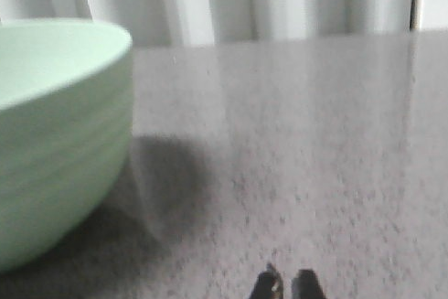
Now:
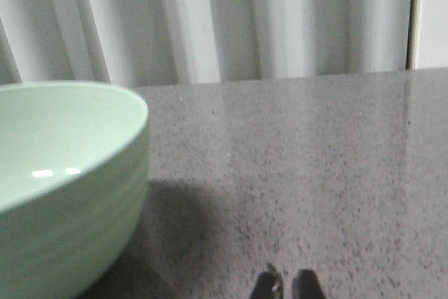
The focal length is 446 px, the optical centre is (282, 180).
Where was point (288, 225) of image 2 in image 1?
[285, 175]
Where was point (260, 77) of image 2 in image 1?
[257, 38]
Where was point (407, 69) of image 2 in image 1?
[411, 28]
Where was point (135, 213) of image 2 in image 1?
[118, 151]
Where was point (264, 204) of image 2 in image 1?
[260, 156]
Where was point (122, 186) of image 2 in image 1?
[101, 115]
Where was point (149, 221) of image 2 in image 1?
[138, 173]
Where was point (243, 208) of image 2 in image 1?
[238, 159]
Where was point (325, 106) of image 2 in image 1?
[325, 65]
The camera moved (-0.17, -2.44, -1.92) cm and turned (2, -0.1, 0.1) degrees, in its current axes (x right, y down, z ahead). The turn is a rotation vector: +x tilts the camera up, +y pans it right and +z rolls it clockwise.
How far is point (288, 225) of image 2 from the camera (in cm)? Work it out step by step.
In image 1: (285, 175)
Lens distortion: small
Corrected for the turn = (285, 175) rotated by (-2, 0.1, -0.1) degrees = (286, 191)
Shift in y = 191 - 225 = -34 px
Pixels from centre = 191 - 180 = 11 px
Depth = (focal length · move down - pixels from centre · move ahead) / shift = (446 · (-2.44) - 11 · (-1.92)) / (-34) = (-1088.24 - (-21.12)) / (-34) = -1067.12 / (-34) = 31.4 cm
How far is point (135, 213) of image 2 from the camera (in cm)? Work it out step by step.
In image 1: (118, 151)
Lens distortion: small
Corrected for the turn = (118, 151) rotated by (-2, 0.1, -0.1) degrees = (119, 167)
Shift in y = 167 - 213 = -46 px
Pixels from centre = 167 - 180 = -13 px
Depth = (focal length · move down - pixels from centre · move ahead) / shift = (446 · (-2.44) - (-13) · (-1.92)) / (-46) = (-1088.24 - 24.96) / (-46) = -1113.2 / (-46) = 24.2 cm
